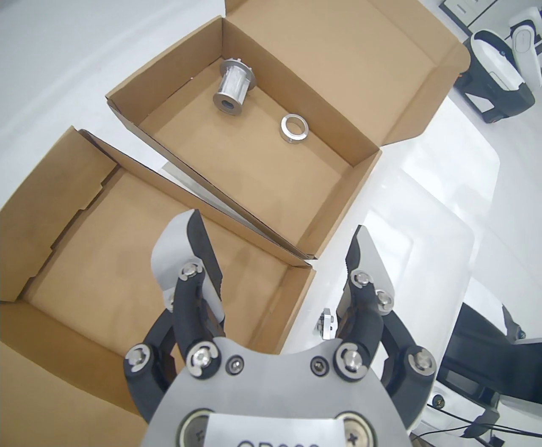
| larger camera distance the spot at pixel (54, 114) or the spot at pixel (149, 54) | spot at pixel (149, 54) |
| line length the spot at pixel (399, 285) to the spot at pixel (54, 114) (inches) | 25 |
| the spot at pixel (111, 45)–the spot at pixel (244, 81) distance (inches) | 10 |
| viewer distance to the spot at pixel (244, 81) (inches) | 12 |
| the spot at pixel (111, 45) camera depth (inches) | 13 |
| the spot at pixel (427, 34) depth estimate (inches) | 12 |
